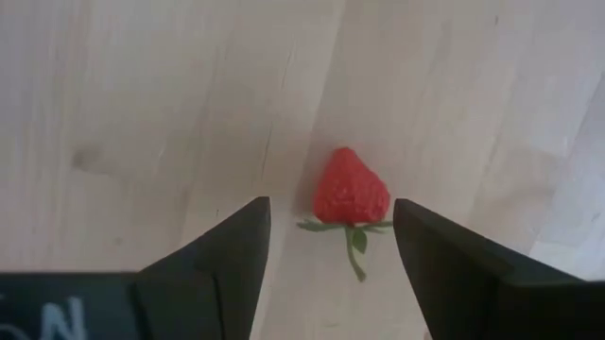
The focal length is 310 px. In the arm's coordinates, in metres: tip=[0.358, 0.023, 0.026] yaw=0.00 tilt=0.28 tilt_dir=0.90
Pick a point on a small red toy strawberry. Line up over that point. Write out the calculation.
Small red toy strawberry: pixel (351, 187)
Going straight down, the gripper lands at: (314, 201)
Gap right in the picture ≈ 0.014 m
Gap up in the picture ≈ 0.007 m
Picture right, in the arm's axes = (cos(yaw), sin(yaw)) = (cos(0.00), sin(0.00)) = (1.000, 0.000)
Picture up, in the arm's axes = (-sin(yaw), cos(yaw)) = (0.000, 1.000)
Move = gap right * picture right + gap up * picture up = 0.014 * (1.000, 0.000) + 0.007 * (0.000, 1.000) = (0.014, 0.007) m
New position = tip + move = (0.358, 0.023) + (0.014, 0.007) = (0.372, 0.030) m
Distance to move = sqrt(0.014^2 + 0.007^2) = 0.016 m
Lined up before moving (within 0.02 m)? 0.016 < 0.02, so yes
